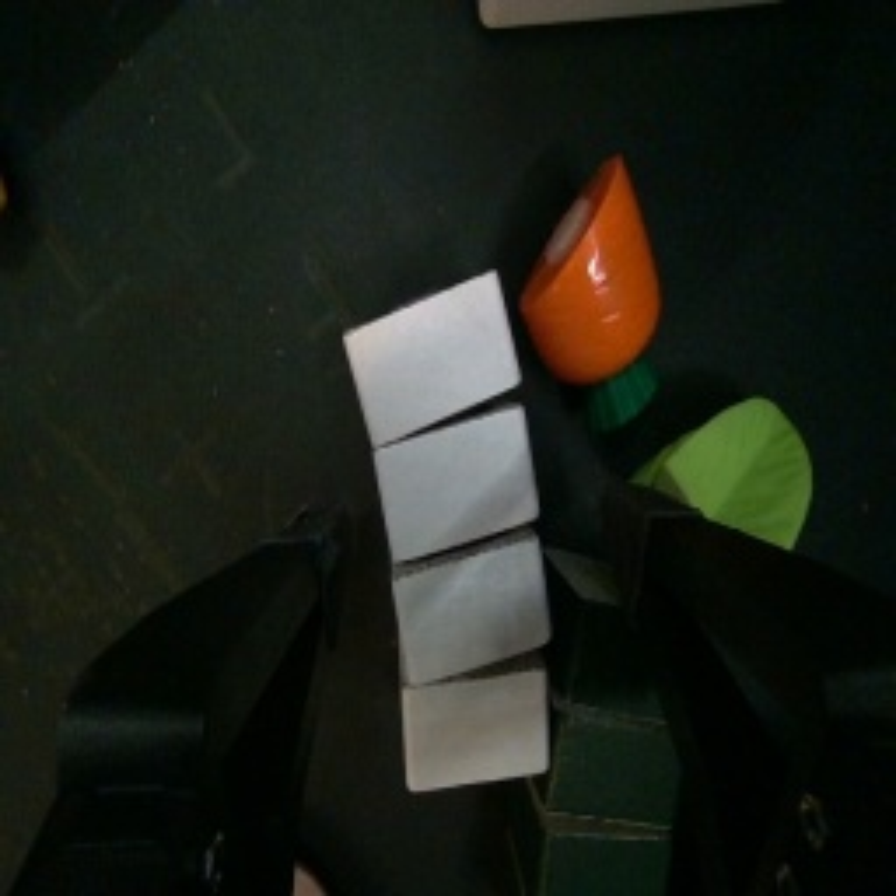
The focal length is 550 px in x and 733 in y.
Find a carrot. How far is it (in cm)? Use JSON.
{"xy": [593, 274], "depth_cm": 14.0}
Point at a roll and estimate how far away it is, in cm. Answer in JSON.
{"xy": [449, 439], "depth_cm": 13.4}
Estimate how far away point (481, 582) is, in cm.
13.6
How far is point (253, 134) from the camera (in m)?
0.160
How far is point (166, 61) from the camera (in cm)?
15.6
